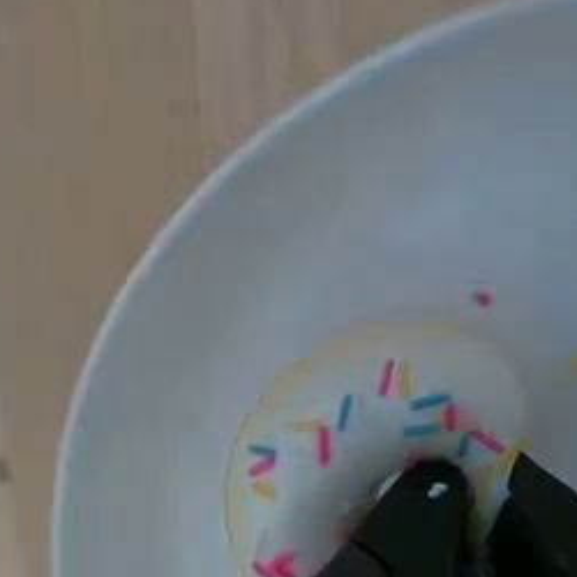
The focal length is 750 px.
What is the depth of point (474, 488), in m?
0.101
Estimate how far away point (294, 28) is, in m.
0.108
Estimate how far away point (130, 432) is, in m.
0.124
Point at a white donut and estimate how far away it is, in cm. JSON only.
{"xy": [365, 451], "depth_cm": 10.3}
